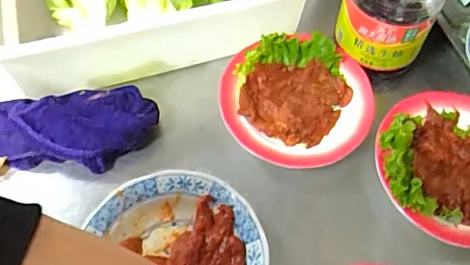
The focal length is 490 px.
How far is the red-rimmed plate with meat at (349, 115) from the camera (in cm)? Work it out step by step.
Opposite edges: (218, 104), (375, 104)
Physical size ~ 17.5 cm
Size in the image = 375 - 218 = 157 px
Depth = focal length * physical size / size in the image = 490 * 17.5 / 157 = 54.6 cm
